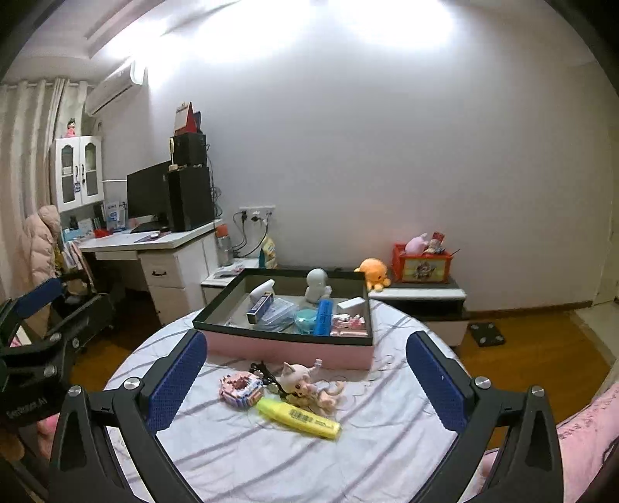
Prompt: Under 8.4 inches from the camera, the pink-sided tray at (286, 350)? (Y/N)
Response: N

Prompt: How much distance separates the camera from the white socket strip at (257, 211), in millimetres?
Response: 1478 millimetres

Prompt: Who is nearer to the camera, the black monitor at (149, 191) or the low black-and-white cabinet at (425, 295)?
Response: the low black-and-white cabinet

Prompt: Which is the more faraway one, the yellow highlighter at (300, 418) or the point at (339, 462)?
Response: the yellow highlighter at (300, 418)

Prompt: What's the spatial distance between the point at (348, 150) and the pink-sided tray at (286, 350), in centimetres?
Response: 125 centimetres

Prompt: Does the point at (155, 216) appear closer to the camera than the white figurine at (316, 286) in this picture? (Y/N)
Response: N

